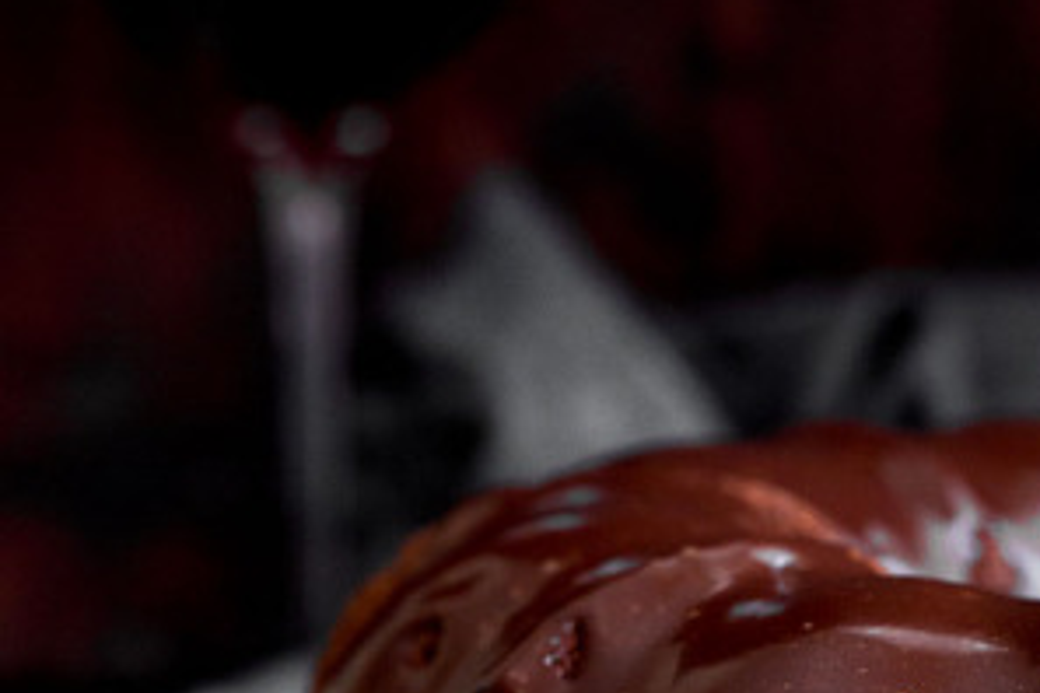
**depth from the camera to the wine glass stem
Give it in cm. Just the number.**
87.1

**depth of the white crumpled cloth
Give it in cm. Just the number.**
86.1

